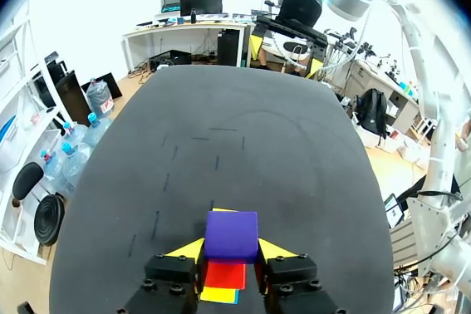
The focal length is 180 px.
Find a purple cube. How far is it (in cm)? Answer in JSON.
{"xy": [231, 241], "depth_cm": 9.8}
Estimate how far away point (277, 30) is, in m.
0.23
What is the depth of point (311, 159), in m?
0.34
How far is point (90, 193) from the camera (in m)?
0.26
